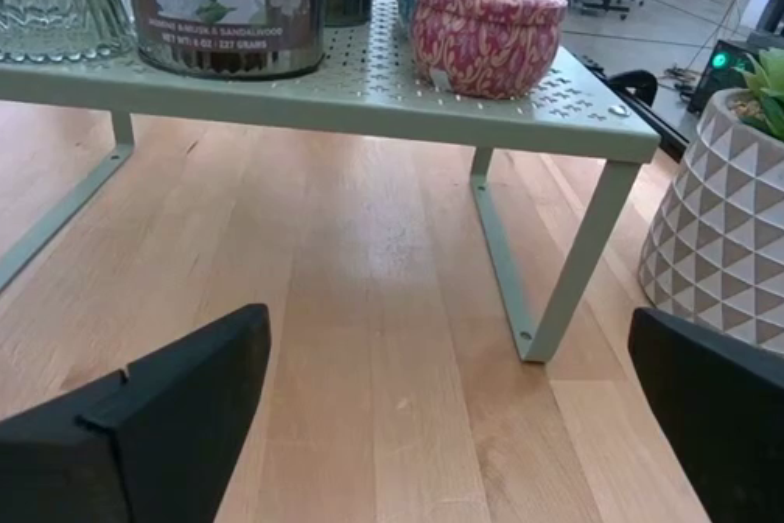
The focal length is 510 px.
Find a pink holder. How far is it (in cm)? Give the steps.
Pixel: (484, 30)
Edge pixels: (412, 27), (556, 46)
Apparent size = √((556 - 412)² + (46 - 27)²) = 145 px
True size ≈ 5.7 cm
Distance = focal length · true size / apparent size = 510 · 5.7 / 145 = 20.0 cm
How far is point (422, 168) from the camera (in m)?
0.44
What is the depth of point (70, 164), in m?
0.37
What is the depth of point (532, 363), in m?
0.27
